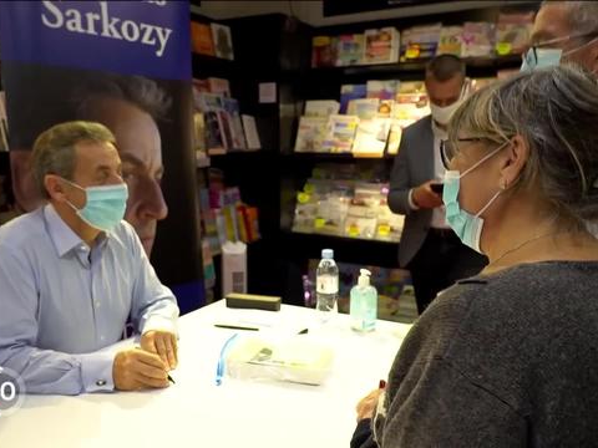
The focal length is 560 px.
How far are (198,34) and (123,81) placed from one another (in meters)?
1.18

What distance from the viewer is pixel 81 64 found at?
9.09 feet

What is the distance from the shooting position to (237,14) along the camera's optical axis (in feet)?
15.3

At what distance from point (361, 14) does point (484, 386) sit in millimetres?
3927

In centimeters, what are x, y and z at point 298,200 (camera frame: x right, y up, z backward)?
(0, 18, -443)

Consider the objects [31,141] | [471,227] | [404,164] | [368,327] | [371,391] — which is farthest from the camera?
[404,164]

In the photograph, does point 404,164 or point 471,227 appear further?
point 404,164

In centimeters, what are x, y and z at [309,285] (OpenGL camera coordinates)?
(8, -47, -429)

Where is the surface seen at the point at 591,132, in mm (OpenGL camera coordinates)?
(442, 139, -844)

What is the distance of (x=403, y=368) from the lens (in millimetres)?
847

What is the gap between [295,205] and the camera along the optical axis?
4531 millimetres

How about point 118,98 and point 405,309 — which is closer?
point 118,98

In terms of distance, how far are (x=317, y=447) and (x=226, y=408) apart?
0.90 ft

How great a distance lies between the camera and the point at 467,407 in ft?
2.35

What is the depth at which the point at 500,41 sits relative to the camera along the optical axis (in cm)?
355

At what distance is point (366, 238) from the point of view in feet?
13.3

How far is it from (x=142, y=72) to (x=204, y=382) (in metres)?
2.07

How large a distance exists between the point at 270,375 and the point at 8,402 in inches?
26.7

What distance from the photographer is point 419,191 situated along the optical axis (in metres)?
2.93

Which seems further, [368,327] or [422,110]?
[422,110]

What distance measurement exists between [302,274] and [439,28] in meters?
2.13

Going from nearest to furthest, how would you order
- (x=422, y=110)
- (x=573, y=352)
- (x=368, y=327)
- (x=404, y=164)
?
(x=573, y=352) → (x=368, y=327) → (x=404, y=164) → (x=422, y=110)

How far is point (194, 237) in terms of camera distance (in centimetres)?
341
